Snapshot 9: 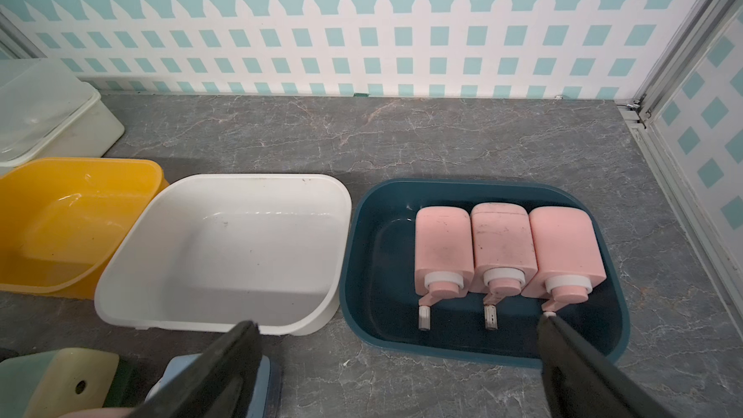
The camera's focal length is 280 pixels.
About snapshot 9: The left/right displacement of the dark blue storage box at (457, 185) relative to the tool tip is 6.7 centimetres right.
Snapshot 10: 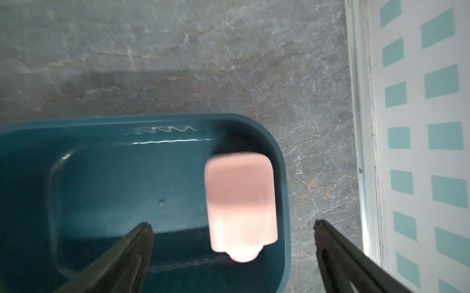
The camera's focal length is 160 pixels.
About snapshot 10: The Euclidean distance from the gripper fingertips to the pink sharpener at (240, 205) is 2.8 centimetres.
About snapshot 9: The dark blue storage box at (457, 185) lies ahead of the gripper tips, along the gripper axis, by 22.3 centimetres.
